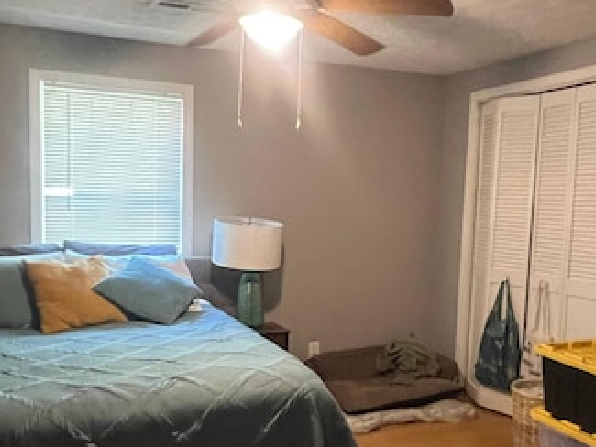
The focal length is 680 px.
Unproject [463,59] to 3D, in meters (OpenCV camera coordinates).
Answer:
(1.03, -1.01, 4.24)

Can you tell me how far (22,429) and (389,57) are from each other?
3108 mm

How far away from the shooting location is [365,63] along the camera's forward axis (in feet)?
14.9

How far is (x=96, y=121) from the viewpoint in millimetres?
4138

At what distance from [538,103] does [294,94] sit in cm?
153

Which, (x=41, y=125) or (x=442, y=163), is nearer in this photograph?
(x=41, y=125)

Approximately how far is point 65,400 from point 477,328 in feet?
9.95

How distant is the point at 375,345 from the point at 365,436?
1.08m

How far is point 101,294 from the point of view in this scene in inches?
134

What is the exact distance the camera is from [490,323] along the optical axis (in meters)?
4.28

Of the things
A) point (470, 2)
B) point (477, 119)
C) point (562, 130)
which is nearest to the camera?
point (470, 2)

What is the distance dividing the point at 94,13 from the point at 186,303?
1.52 meters

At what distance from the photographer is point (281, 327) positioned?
4.34 m

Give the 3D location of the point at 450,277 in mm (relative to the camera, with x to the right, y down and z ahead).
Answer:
(1080, 385, 4753)

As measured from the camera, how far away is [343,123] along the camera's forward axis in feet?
15.3

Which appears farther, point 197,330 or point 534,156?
point 534,156

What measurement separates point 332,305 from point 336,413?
7.52 feet

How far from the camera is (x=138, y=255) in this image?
3.89m

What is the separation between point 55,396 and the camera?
86.1 inches

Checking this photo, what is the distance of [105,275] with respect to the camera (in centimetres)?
353

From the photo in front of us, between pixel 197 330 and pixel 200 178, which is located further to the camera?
pixel 200 178

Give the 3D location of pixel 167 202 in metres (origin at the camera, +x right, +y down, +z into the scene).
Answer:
(-0.79, -0.12, 4.30)

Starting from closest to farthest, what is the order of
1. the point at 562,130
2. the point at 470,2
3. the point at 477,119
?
the point at 470,2 → the point at 562,130 → the point at 477,119
